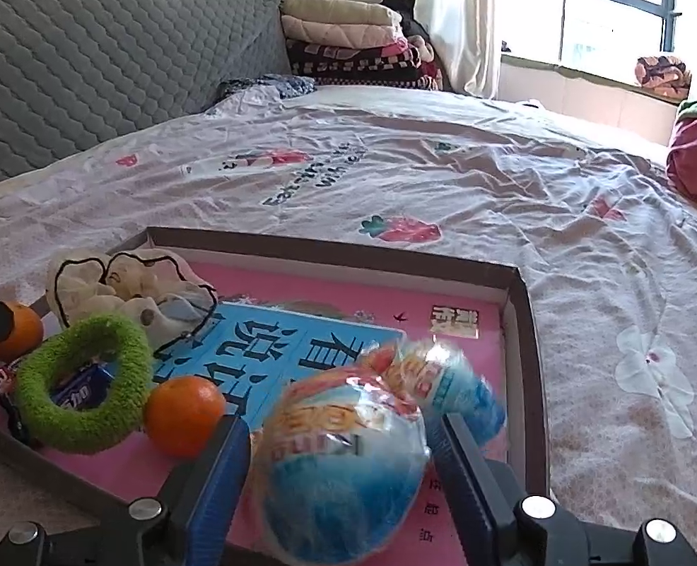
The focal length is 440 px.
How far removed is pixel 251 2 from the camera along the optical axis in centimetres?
138.3

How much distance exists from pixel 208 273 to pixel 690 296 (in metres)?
0.421

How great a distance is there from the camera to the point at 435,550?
0.136 metres

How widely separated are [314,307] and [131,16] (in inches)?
41.84

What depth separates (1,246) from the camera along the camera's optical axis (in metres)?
0.361

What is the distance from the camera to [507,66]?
235.6 centimetres

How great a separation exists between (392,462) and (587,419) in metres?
0.148

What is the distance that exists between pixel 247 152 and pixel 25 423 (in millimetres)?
541

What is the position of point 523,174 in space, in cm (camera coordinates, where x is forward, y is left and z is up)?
(56.2, -24.4, 15.4)

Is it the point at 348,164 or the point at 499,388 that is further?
the point at 348,164

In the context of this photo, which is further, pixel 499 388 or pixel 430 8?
pixel 430 8

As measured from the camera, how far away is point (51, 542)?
5.9 cm

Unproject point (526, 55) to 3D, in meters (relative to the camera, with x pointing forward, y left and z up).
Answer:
(2.527, -1.219, 1.590)

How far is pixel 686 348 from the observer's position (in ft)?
0.820

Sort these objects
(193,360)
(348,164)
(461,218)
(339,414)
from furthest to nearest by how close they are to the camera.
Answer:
(348,164) > (461,218) > (193,360) > (339,414)

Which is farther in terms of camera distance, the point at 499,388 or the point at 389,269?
the point at 389,269

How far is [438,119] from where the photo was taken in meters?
1.002

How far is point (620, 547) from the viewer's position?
60mm

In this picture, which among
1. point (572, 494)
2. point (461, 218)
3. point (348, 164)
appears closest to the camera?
point (572, 494)

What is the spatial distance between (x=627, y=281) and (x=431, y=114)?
0.854m

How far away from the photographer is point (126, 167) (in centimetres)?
57.0

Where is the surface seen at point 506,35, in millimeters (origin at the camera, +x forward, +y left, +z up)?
(2661, -1149, 1830)

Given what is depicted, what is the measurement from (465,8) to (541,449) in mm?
2609
